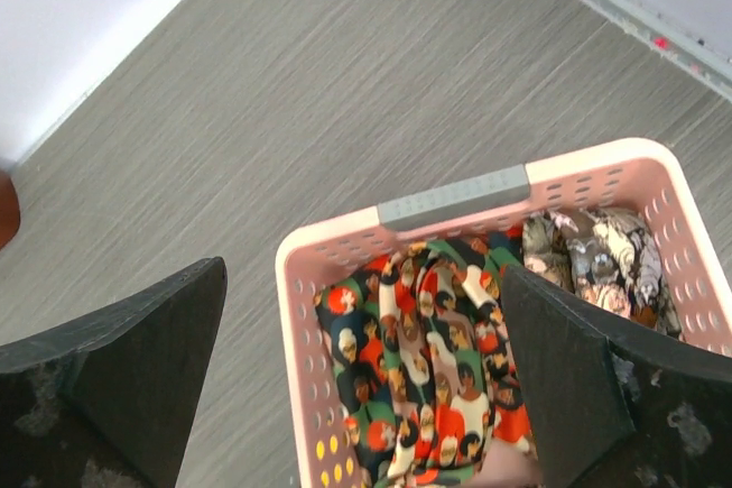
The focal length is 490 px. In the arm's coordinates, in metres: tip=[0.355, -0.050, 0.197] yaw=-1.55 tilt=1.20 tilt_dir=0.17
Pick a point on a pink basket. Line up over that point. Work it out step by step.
Pink basket: at (626, 173)
Spot straight below the gripper: (457, 319)
Offset right in the image ≈ 0.096 m
Offset up in the image ≈ 0.066 m
Image right, in the arm's axes = (cos(yaw), sin(yaw)) = (cos(-1.55), sin(-1.55)) = (0.021, -1.000)
Image up, in the arm's axes = (-sin(yaw), cos(yaw)) = (1.000, 0.021)
Move = offset right × image right + offset up × image up = 0.096 × (0.021, -1.000) + 0.066 × (1.000, 0.021) = (0.068, -0.095) m
Target = tip + move = (0.355, -0.050) + (0.068, -0.095) = (0.423, -0.145) m
Length of the move = √(0.068² + (-0.095)²) = 0.117 m
Already lined up (within 0.02 m)? 0.117 ≥ 0.02, so no
